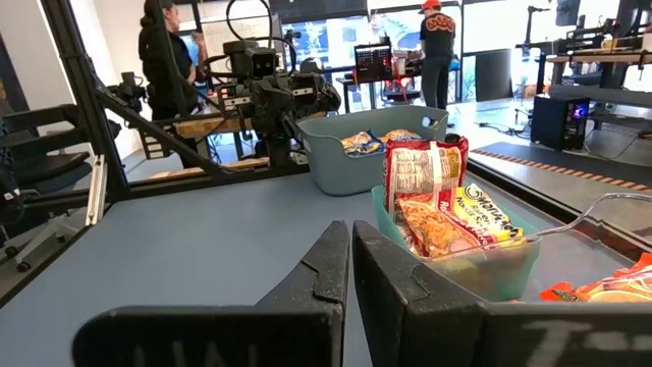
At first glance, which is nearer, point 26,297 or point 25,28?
point 26,297

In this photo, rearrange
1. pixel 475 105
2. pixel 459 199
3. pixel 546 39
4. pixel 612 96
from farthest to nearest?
pixel 475 105
pixel 546 39
pixel 612 96
pixel 459 199

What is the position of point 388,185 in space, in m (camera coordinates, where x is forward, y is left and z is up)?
(0.428, -0.080, -0.001)

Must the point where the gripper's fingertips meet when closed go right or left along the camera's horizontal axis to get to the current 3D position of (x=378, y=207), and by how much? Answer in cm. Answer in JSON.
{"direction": "right", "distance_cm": 5.6}

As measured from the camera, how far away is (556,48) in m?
3.534

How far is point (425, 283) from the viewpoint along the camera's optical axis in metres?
0.067

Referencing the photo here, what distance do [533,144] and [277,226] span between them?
378.4 cm

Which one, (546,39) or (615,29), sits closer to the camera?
(615,29)

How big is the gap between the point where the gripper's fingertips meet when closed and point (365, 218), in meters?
0.441

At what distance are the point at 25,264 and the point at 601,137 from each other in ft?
14.620

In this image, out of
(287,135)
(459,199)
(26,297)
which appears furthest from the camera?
(287,135)

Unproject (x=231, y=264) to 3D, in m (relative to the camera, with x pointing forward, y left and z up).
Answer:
(0.466, 0.131, -0.112)

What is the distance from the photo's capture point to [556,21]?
3.685 m

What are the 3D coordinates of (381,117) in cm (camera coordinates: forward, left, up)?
(80.1, -13.4, 15.8)

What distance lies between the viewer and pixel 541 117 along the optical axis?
3.577 m

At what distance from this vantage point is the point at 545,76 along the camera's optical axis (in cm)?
409.7

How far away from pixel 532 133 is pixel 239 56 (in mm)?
3978

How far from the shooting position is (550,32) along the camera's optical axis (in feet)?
12.468

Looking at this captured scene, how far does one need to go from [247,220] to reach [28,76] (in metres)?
4.466

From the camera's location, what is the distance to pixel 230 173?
816 mm

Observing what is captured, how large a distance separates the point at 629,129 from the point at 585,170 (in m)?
1.305

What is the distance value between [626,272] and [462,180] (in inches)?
7.77

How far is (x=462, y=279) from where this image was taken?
0.306m

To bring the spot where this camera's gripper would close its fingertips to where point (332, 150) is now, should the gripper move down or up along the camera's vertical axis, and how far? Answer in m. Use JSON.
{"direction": "up", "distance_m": 0.077}

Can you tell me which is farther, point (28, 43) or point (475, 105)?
point (475, 105)

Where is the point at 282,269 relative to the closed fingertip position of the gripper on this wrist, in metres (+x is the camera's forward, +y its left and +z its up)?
(0.326, 0.066, -0.092)

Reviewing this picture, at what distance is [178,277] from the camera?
452mm
